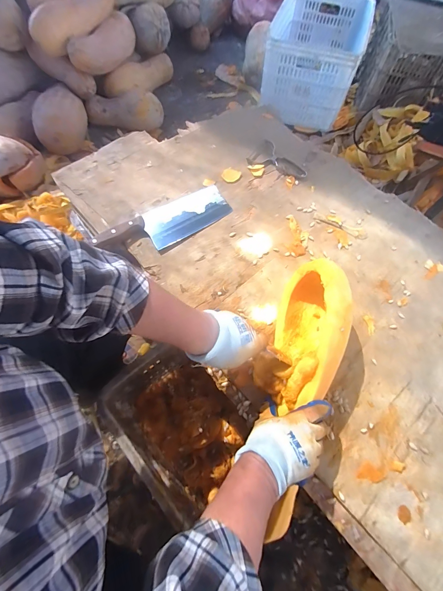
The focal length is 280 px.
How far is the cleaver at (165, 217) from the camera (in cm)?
61.6
